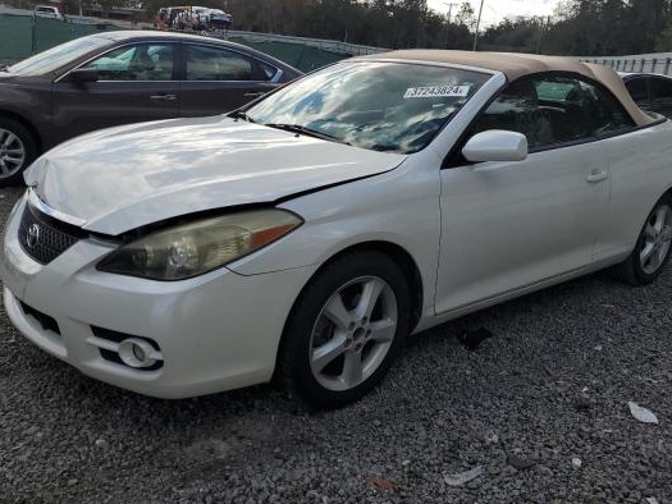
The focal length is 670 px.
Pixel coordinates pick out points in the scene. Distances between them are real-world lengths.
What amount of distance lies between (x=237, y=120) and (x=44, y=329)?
1.73 metres

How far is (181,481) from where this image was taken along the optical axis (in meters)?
2.47

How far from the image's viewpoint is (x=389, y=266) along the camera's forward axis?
2917 mm

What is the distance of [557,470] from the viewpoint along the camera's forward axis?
8.84 feet

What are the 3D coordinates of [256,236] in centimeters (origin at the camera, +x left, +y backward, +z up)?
(30, -251, 6)

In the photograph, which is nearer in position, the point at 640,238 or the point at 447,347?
the point at 447,347

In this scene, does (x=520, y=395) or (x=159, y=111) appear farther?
(x=159, y=111)

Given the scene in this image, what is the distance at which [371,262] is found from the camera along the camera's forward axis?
112 inches

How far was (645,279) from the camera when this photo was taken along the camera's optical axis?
4759mm

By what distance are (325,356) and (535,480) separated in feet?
3.16

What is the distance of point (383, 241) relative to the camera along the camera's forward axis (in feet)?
9.38

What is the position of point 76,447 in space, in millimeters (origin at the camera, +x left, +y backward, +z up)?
(992, -2612, -745)

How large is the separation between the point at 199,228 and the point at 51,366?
1228 millimetres

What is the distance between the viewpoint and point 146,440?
2.69m

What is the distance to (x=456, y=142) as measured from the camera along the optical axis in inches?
125

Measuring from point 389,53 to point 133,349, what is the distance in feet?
8.40

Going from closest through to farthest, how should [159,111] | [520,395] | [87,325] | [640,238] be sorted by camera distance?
1. [87,325]
2. [520,395]
3. [640,238]
4. [159,111]

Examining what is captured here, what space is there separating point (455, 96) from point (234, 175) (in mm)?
1313

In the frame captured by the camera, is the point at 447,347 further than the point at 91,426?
Yes

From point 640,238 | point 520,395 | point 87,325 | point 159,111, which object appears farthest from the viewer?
point 159,111

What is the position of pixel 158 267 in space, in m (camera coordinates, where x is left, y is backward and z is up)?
(0.65, -2.45, -0.06)

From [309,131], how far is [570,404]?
1.89 m

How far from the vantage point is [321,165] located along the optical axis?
9.48ft
